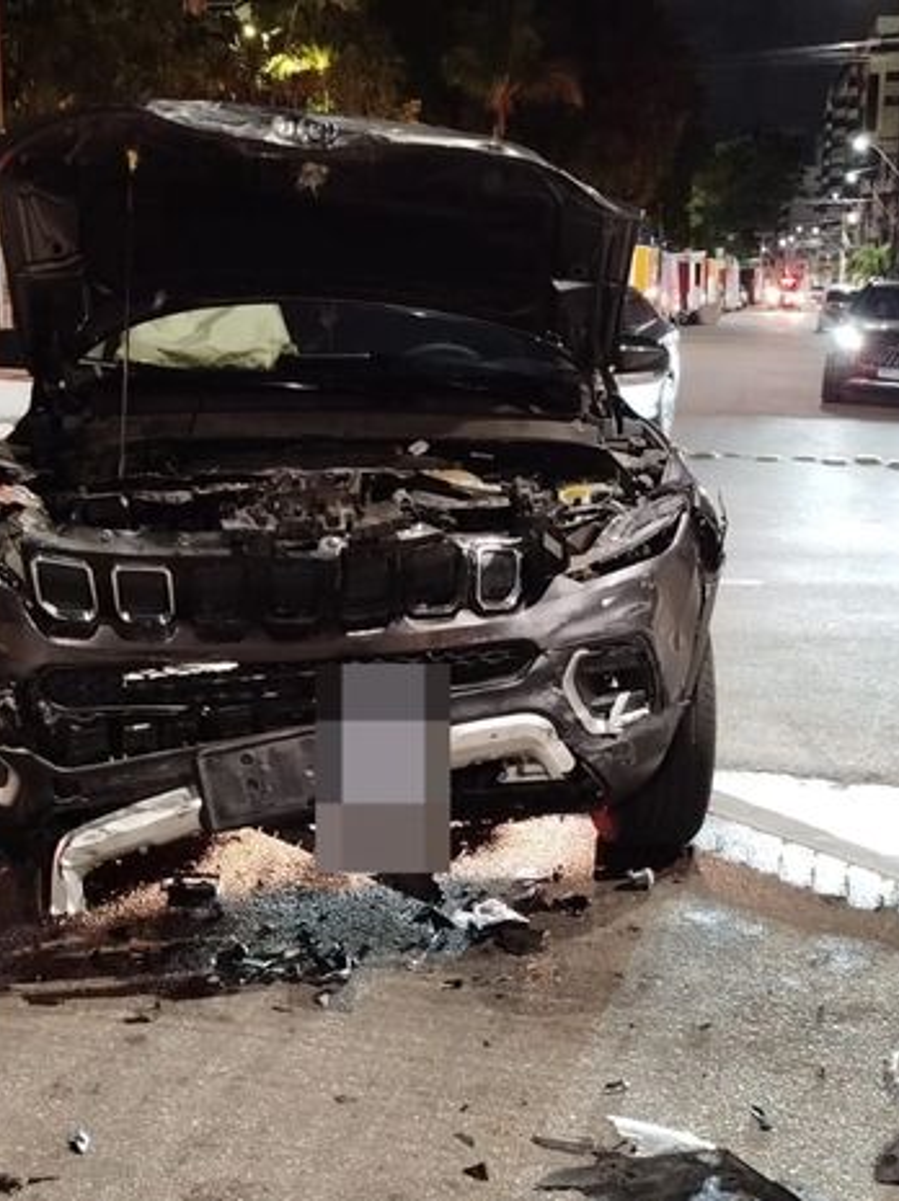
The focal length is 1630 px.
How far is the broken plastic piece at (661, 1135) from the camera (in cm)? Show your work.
Edges: (610, 1125), (717, 1147)
True span ≈ 22.1 cm
Apparent span = √((717 − 610)² + (1147 − 1125)²) = 109 px
Distance from the camera = focal length × true span ÷ apparent span = 1630 × 22.1 ÷ 109 = 330.5 cm
